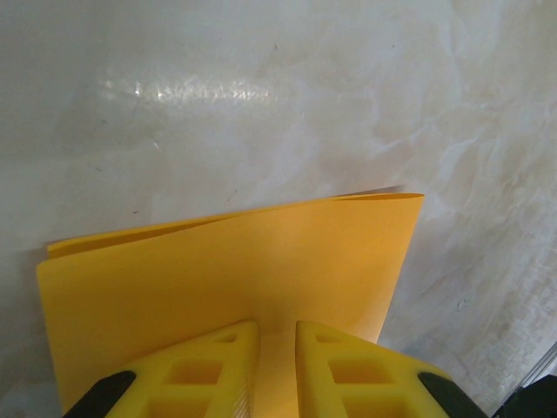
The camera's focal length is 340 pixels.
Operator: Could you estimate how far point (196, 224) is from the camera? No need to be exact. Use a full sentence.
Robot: From where the picture was taken, point (196, 224) is about 7 centimetres away.
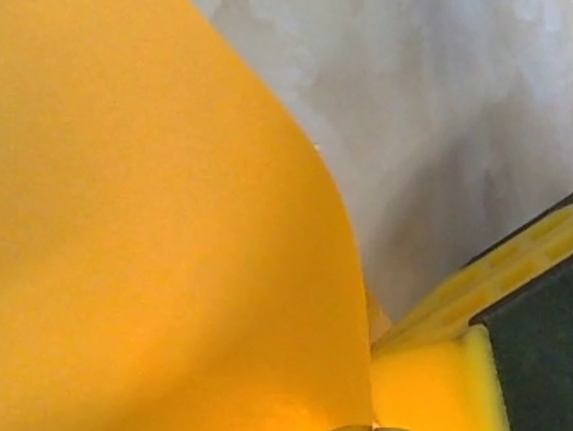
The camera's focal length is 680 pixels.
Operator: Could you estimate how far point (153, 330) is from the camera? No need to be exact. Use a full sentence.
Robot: From where the picture was taken, point (153, 330) is about 11 centimetres away.
